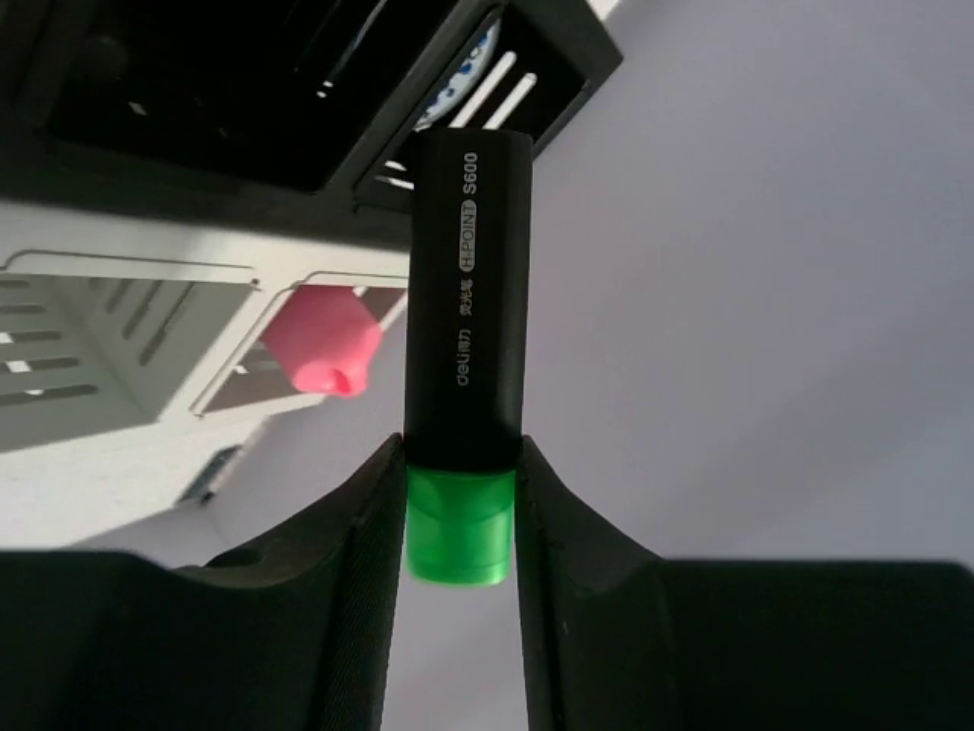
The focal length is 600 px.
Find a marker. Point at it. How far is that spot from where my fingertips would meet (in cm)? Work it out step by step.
Where the fingertips would meet: at (462, 441), depth ≈ 14.9 cm
Marker: at (472, 198), depth ≈ 12.3 cm
Ahead = object depth − fingertip depth = 12.3 − 14.9 = -2.6 cm
Right of the fingertips ≈ 0.3 cm
Down from the fingertips ≈ -5.3 cm
Distance = √(ahead² + right² + down²) = √((-2.6)² + 0.3² + (-5.3)²) = 5.9 cm
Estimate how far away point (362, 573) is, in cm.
8.3
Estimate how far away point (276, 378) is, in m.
0.278
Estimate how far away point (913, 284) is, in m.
0.406
